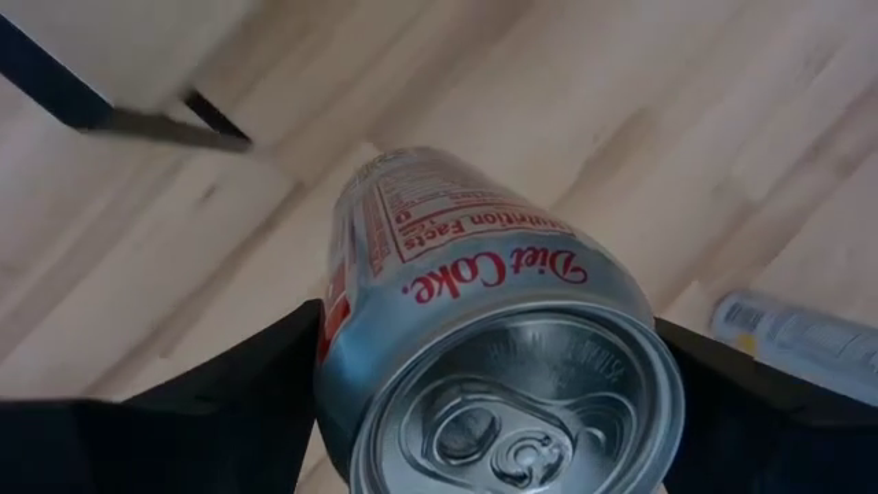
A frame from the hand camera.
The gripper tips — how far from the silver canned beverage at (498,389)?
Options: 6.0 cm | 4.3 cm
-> 4.3 cm
